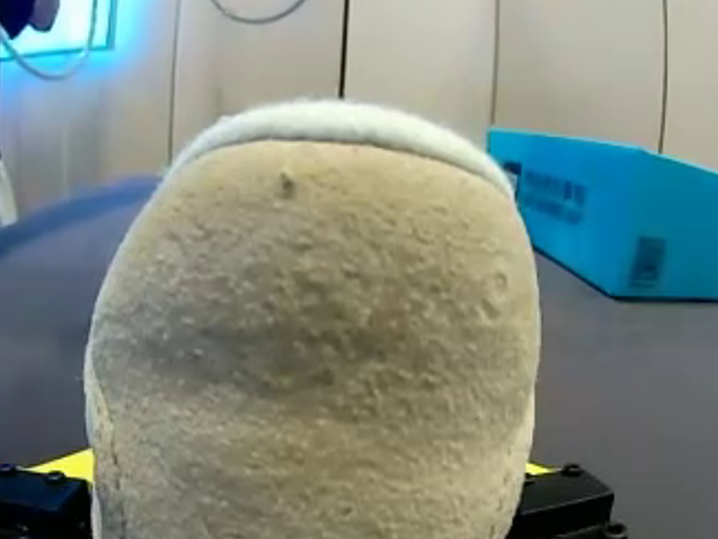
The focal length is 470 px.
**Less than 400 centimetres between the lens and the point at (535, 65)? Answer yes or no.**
yes

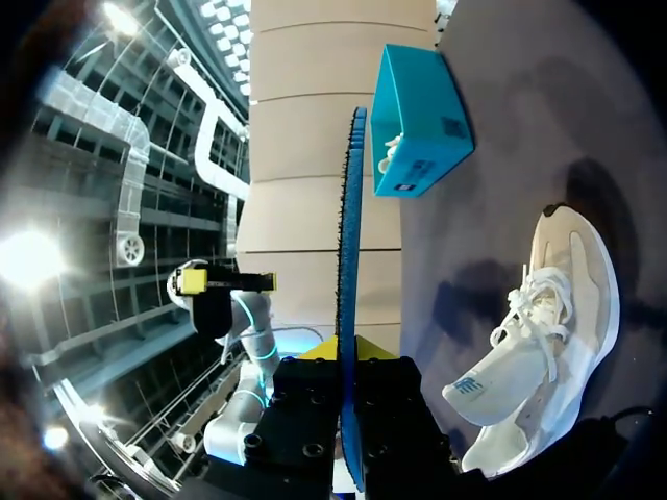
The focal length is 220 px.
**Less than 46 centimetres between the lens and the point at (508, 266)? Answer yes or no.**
yes

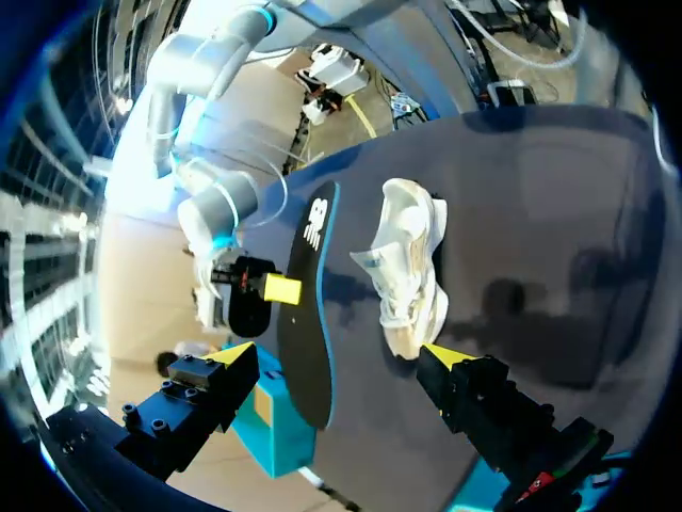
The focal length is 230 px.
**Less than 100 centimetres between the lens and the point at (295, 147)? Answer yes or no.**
no

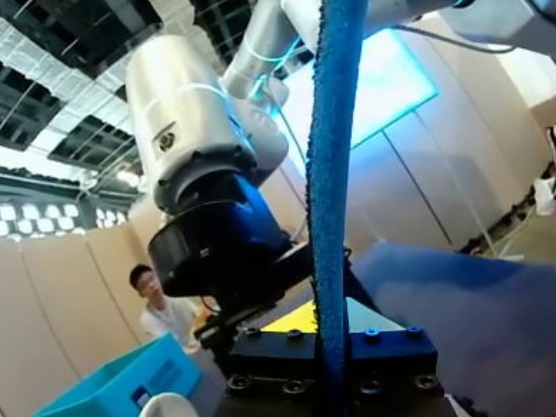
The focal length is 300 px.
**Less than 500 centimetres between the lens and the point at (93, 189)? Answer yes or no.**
no

